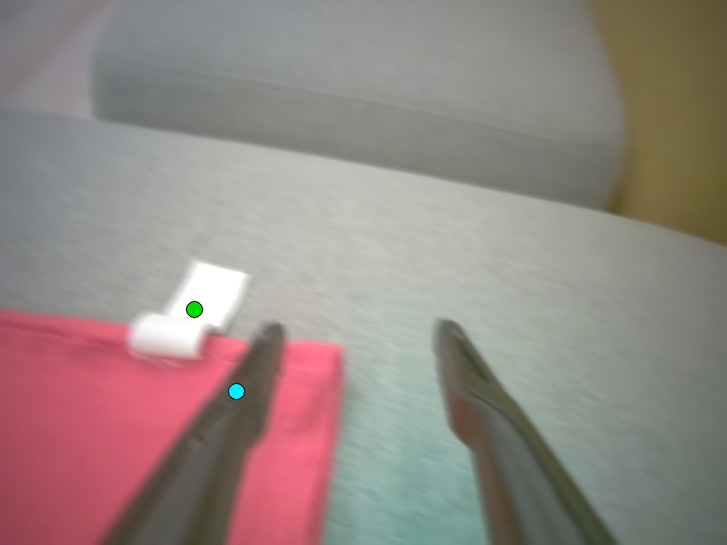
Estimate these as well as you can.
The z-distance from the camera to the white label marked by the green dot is 6.0 in.
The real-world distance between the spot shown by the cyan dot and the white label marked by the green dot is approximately 3.4 in.
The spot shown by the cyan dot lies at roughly 3.1 in from the camera.
